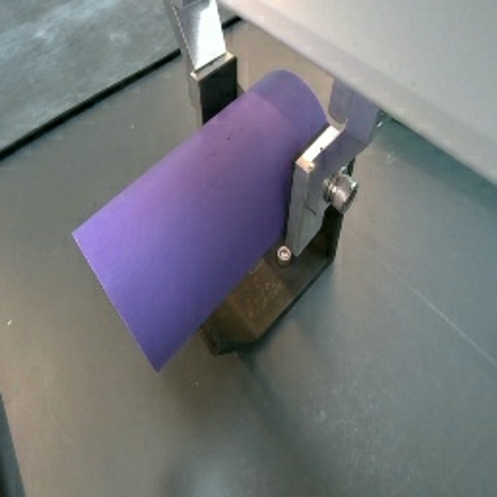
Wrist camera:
the purple cylinder longest visible dimension	9.9cm.
